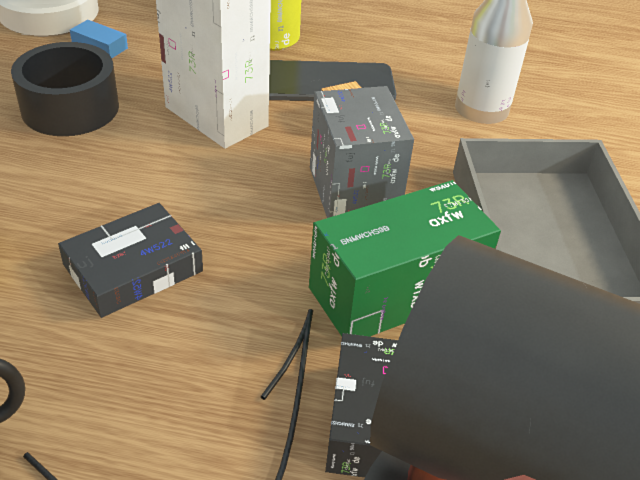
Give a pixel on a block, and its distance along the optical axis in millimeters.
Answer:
(100, 37), 871 millimeters

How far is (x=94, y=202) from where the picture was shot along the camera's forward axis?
0.701 metres

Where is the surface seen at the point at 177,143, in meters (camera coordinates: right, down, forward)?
(-0.139, -0.094, 0.770)

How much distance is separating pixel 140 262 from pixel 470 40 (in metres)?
0.398

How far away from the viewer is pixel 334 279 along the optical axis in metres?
0.585

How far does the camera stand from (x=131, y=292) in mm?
608

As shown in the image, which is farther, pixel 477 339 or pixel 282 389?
pixel 282 389

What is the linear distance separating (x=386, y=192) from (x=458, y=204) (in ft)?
0.291

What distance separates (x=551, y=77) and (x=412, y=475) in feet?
2.318

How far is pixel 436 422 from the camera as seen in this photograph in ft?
0.821

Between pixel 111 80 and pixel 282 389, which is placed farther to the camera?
pixel 111 80

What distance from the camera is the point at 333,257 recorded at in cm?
57.5

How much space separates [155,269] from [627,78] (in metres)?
0.601

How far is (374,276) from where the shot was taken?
21.96 inches

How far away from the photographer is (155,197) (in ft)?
2.330

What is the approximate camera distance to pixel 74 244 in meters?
0.625

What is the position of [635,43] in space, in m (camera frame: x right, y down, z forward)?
(0.386, -0.241, 0.969)

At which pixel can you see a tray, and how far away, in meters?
(557, 207), 0.728 meters

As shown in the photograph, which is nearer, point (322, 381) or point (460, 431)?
point (460, 431)
